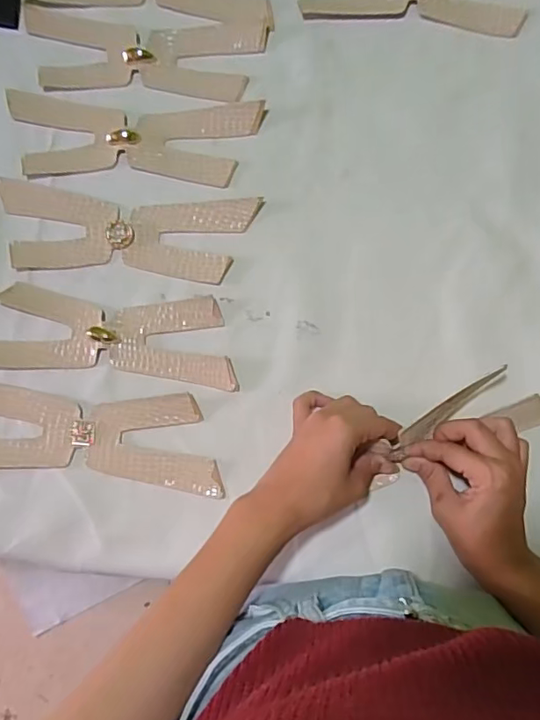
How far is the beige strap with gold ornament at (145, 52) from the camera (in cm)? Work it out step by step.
Edges: (24, 27), (265, 47)
True size ≈ 22.3 cm
Apparent size = √((265 - 24)² + (47 - 27)²) = 242 px
Focal length ≈ 550 px
Distance from the camera = focal length · true size / apparent size = 550 · 22.3 / 242 = 50.7 cm
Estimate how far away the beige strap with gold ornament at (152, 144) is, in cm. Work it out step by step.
Edges: (6, 102), (265, 115)
True size ≈ 23.4 cm
Apparent size = √((265 - 6)² + (115 - 102)²) = 259 px
Distance from the camera = focal length · true size / apparent size = 550 · 23.4 / 259 = 49.7 cm
